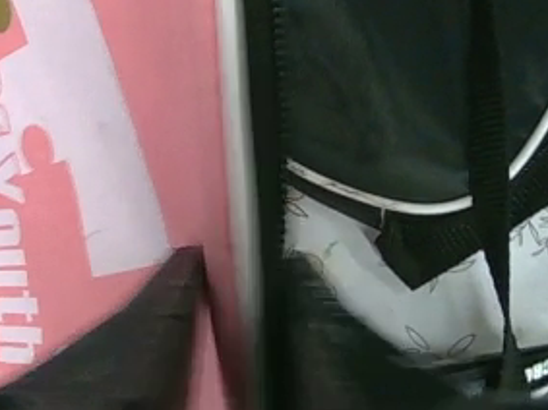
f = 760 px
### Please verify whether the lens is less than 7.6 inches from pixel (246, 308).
Yes.

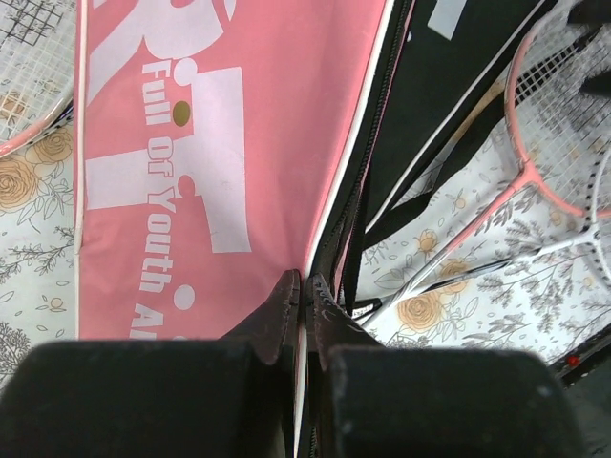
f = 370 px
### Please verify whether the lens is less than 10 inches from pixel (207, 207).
Yes.

